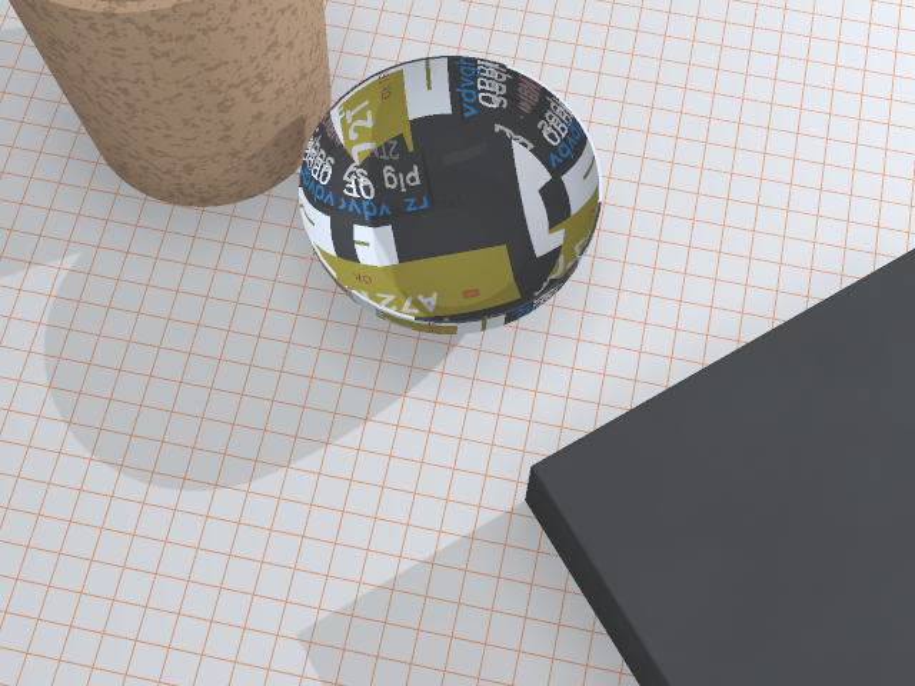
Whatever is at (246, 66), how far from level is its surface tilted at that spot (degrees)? 88°
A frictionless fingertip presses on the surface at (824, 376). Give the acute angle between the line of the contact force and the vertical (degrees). 0°
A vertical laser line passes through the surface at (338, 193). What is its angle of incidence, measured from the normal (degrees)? 53°
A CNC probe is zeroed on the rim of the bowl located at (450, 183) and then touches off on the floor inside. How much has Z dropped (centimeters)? 5.1 centimeters
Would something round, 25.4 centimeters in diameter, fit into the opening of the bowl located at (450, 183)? no
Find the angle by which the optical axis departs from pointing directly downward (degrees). 22°
